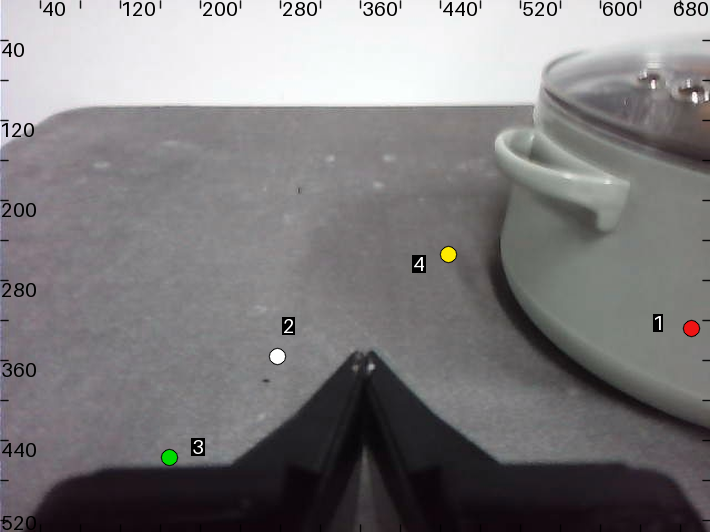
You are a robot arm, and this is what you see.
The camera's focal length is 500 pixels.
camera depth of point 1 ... 22 centimetres
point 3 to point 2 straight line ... 8 centimetres
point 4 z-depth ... 39 centimetres
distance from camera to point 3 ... 24 centimetres
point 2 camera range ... 30 centimetres
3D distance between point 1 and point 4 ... 19 centimetres
